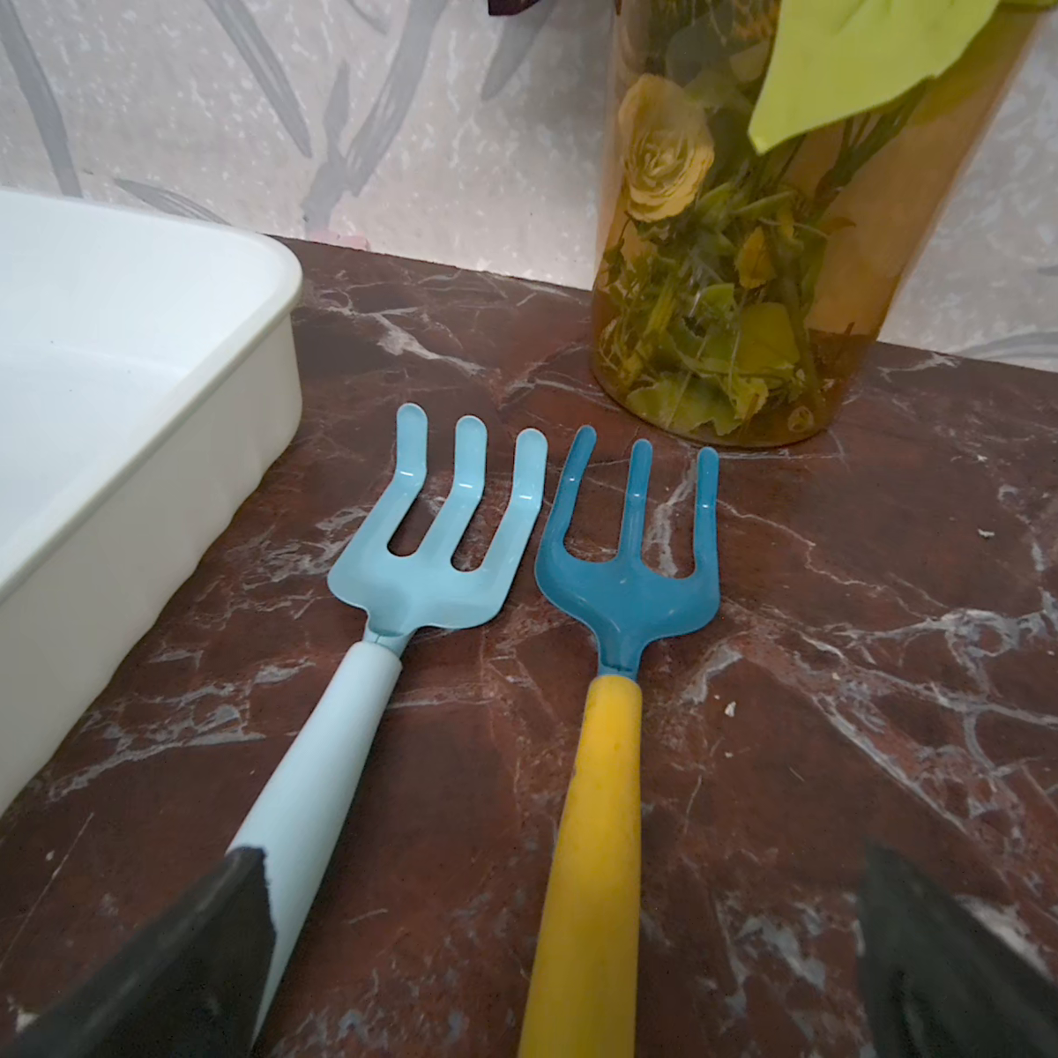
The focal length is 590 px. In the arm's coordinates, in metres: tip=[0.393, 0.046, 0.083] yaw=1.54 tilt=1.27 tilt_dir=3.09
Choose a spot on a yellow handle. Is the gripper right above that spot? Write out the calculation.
Yellow handle: pixel (579, 1011)
Spot straight below the gripper: (542, 968)
Error right in the picture ≈ 0.008 m
Error up in the picture ≈ -0.008 m
Picture right, in the arm's axes = (cos(yaw), sin(yaw)) = (cos(1.54), sin(1.54)) = (0.031, 1.000)
Picture up, in the arm's axes = (-sin(yaw), cos(yaw)) = (-1.000, 0.031)
Move = error right * picture right + error up * picture up = 0.008 * (0.031, 1.000) + (-0.008) * (-1.000, 0.031) = (0.008, 0.008) m
Target = tip + move = (0.393, 0.046) + (0.008, 0.008) = (0.401, 0.054) m
Distance to move = sqrt(0.008^2 + 0.008^2) = 0.011 m
Lined up (within 0.02 m)? 0.011 < 0.02, so yes
